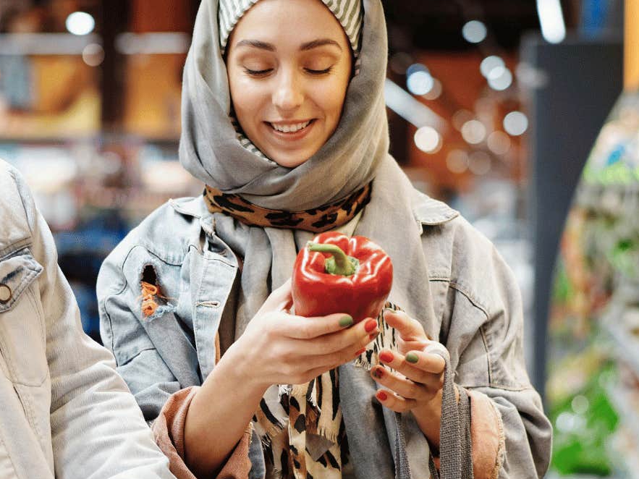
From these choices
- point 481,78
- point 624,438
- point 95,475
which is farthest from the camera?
point 481,78

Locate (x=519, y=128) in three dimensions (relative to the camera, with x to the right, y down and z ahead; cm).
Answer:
(693, -386, 4052)

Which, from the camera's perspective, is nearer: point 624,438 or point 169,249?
point 169,249

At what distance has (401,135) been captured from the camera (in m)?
34.5

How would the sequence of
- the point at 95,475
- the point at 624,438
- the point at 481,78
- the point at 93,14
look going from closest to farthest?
the point at 95,475 → the point at 624,438 → the point at 93,14 → the point at 481,78

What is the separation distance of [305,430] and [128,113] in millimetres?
13372

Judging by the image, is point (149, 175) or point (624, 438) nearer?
point (624, 438)

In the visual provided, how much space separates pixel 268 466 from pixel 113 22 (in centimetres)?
1119

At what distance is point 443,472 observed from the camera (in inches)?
63.3

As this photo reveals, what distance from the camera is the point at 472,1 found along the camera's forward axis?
23913 mm

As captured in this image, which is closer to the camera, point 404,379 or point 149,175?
point 404,379

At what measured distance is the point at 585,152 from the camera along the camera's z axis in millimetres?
6896

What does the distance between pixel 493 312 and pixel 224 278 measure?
41cm

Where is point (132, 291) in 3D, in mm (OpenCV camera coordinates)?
(-288, 80, 1779)

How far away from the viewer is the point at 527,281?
1329cm

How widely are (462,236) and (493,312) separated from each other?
135 mm

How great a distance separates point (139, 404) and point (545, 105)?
5.48 m

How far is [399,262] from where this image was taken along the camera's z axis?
1748 mm

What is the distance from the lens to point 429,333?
5.67ft

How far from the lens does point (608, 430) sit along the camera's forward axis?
5552 millimetres

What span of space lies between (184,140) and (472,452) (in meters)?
0.63

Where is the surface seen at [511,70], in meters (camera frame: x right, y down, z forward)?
(5.38, -4.73, 32.60)

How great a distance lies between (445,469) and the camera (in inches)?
63.4
